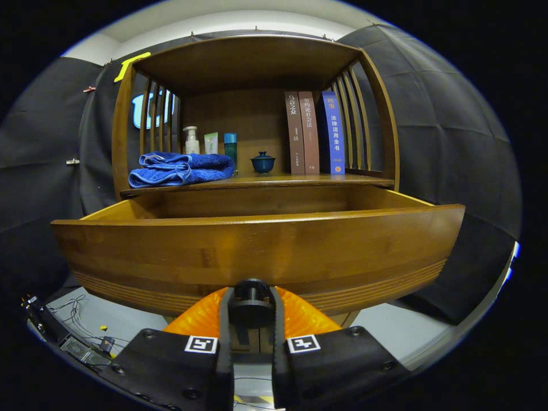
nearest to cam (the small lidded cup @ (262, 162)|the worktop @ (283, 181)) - The worktop.
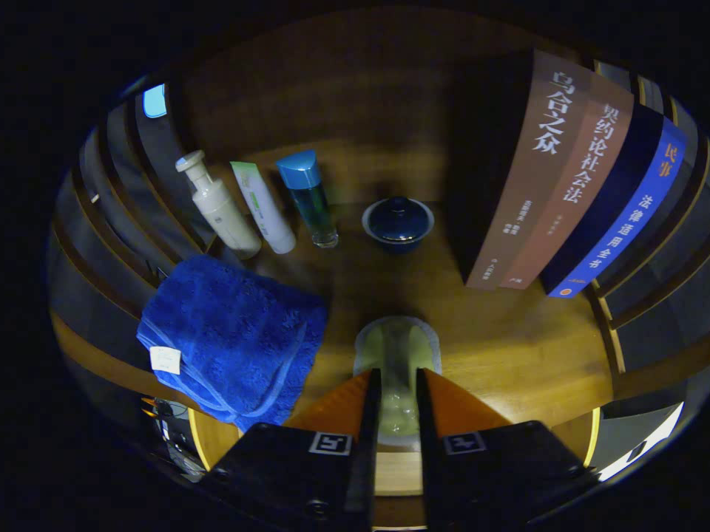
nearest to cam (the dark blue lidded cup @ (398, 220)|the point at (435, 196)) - The dark blue lidded cup @ (398, 220).
